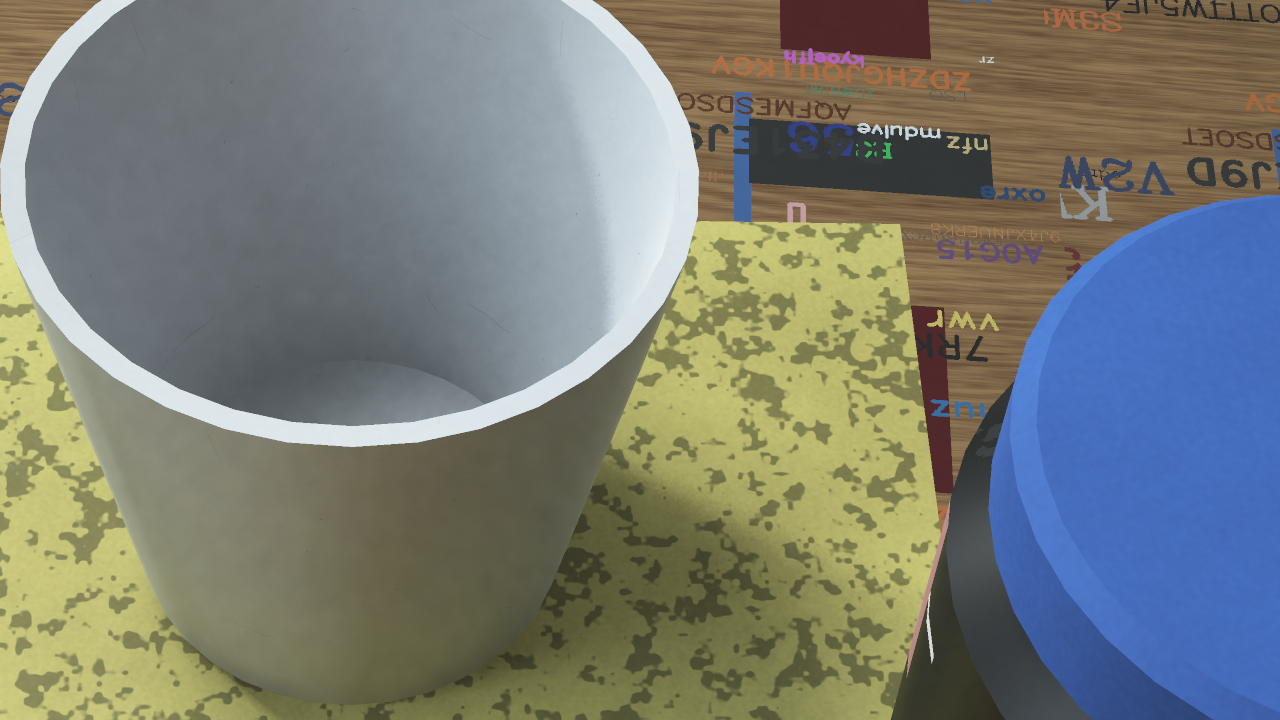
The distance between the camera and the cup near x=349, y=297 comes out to 44 cm.
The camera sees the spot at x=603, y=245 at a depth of 40 cm.
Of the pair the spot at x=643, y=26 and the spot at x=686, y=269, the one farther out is the spot at x=643, y=26.
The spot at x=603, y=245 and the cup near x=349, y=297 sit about 5 cm from each other.
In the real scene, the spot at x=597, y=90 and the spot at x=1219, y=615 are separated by 17 cm, point to point.
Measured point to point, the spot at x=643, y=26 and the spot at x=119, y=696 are 110 cm apart.
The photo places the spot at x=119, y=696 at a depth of 41 cm.
